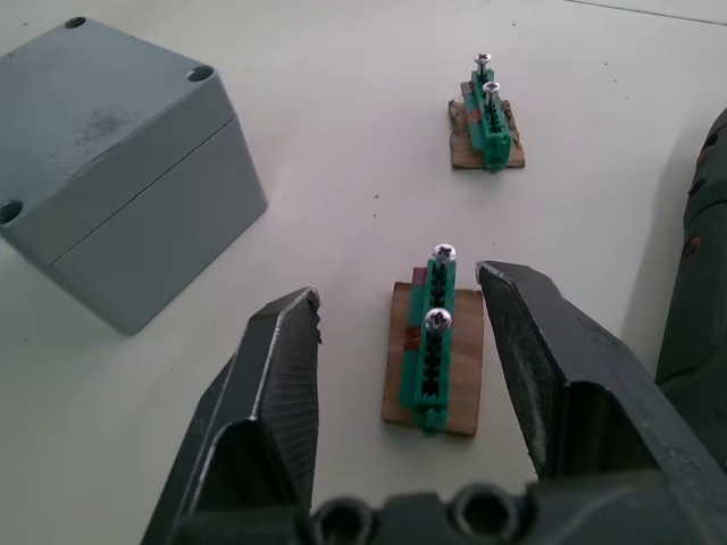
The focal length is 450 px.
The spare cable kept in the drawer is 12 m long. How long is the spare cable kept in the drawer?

12 m

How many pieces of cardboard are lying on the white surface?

Two pieces

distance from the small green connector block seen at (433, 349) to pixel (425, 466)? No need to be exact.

3 cm

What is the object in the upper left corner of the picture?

It is a grey box with a seam around its side and round holes at the corners of its top.

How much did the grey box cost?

I can't tell what the grey box cost from a photo.

